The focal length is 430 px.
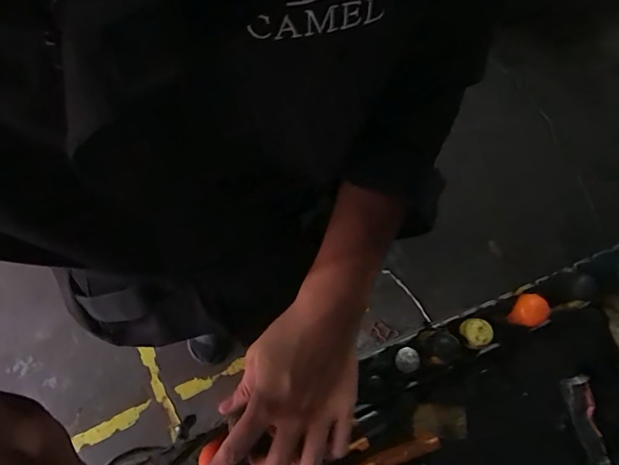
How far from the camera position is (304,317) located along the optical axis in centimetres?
33.1

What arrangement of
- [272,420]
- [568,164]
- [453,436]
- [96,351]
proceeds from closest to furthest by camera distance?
[272,420]
[453,436]
[96,351]
[568,164]

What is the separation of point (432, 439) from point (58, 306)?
51.81 inches

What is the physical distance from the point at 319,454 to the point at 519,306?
21.8 cm

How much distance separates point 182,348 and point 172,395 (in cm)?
14.1

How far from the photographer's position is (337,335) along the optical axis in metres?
0.328

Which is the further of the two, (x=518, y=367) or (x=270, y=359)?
(x=518, y=367)

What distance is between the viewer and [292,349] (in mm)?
325

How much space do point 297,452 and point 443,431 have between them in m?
0.148

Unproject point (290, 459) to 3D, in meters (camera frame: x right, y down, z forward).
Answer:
(-0.015, 0.176, 0.327)

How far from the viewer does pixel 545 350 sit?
0.410 meters

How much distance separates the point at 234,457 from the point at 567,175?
165.2 centimetres

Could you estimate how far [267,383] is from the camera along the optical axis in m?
0.320

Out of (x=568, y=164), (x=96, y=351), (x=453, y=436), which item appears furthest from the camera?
(x=568, y=164)

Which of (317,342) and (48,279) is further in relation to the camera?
(48,279)

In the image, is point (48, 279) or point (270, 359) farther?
point (48, 279)

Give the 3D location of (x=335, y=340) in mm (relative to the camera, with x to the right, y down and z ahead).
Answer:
(19, 82, 326)

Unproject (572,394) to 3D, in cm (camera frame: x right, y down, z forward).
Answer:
(24.2, 15.0, 39.9)

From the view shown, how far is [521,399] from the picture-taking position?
411 mm

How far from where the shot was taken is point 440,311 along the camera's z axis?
4.511 ft

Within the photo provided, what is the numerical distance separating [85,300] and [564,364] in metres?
0.462

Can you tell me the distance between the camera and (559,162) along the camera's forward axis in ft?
5.374

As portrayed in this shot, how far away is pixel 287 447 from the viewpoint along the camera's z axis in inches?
12.80
